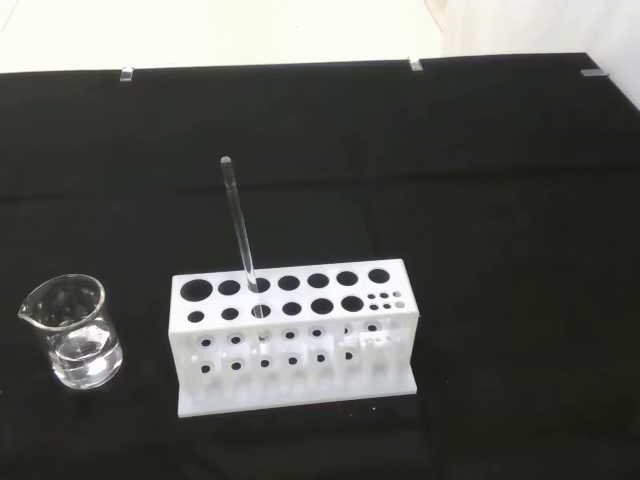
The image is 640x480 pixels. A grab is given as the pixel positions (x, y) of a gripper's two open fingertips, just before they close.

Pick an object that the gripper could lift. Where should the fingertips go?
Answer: [[17, 341], [118, 303]]

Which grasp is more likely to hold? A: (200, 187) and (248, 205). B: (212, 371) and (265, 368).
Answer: A

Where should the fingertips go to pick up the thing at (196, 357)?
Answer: [[214, 181], [257, 183]]

